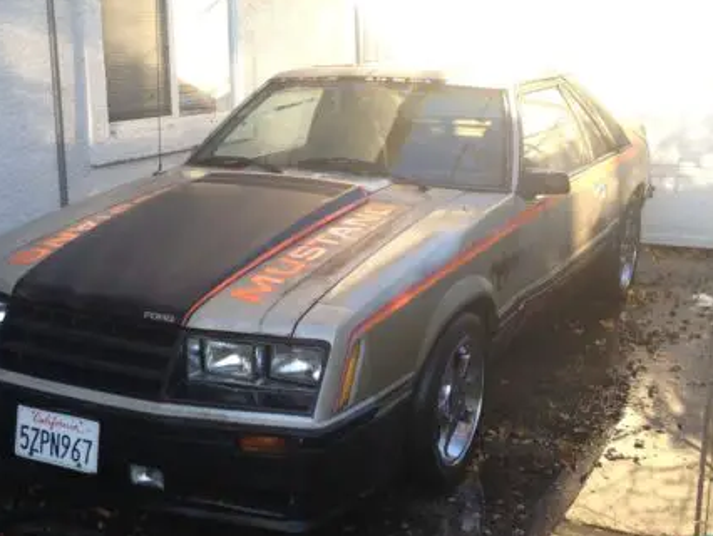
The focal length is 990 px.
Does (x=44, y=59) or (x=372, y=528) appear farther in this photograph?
(x=44, y=59)

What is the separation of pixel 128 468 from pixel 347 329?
33.3 inches

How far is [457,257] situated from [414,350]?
1.66 feet

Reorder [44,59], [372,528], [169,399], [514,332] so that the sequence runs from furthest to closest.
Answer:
[44,59], [514,332], [372,528], [169,399]

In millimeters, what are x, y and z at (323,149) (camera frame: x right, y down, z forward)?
(-154, -554, 4657)

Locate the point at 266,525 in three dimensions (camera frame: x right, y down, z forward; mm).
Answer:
(-284, 815, 3110)

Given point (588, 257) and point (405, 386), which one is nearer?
point (405, 386)

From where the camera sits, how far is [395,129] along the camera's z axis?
464cm

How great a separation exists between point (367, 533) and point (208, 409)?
3.13 ft

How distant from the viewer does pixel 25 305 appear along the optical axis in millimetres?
3411

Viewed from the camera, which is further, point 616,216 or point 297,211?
point 616,216

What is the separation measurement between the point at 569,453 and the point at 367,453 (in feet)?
5.00

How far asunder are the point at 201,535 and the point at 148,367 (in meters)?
0.80

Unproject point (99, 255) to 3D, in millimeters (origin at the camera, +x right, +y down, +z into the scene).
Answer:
(-934, -46, 3561)

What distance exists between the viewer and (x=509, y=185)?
446cm

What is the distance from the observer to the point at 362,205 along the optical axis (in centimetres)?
411

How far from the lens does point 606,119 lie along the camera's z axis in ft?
20.2

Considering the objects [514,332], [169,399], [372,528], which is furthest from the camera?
[514,332]

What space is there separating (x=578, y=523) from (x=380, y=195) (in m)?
1.55

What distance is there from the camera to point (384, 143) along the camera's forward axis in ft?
15.1

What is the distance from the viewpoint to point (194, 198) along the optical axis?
4157 millimetres

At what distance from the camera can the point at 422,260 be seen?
3649mm

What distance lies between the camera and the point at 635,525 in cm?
381
